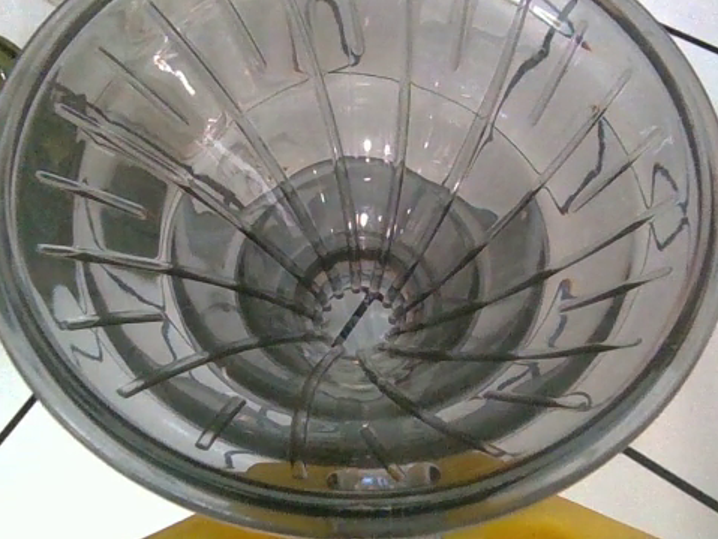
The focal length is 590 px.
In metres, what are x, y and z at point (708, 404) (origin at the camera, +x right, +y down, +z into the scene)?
(0.143, 0.055, 0.236)

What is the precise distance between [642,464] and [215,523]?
211mm

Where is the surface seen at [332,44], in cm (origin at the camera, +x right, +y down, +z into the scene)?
(-0.6, -5.0, 13.1)

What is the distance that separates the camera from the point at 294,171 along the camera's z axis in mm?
159

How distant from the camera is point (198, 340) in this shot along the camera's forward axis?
5.12 inches

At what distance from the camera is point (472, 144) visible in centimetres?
14.4

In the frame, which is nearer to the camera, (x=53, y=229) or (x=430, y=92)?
(x=53, y=229)

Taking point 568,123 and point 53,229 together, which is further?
point 568,123

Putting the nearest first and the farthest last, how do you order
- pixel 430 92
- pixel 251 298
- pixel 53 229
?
1. pixel 53 229
2. pixel 430 92
3. pixel 251 298

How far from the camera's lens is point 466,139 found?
144 millimetres

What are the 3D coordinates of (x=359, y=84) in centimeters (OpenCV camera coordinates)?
(0.0, -4.4, 14.1)

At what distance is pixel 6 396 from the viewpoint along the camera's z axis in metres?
0.266

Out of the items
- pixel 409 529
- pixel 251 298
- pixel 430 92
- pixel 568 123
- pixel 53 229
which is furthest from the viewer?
pixel 251 298

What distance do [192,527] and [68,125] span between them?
6.7 cm

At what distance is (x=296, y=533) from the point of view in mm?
67

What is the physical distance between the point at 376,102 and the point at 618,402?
9.7 cm

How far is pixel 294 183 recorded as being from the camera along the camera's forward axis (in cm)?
16.2

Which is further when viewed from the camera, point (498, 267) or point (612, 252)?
point (498, 267)

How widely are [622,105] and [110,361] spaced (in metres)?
0.096

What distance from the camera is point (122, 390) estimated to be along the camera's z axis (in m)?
0.085

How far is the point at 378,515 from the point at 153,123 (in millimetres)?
88

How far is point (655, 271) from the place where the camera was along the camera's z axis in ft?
0.302

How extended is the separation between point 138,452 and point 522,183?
102 millimetres
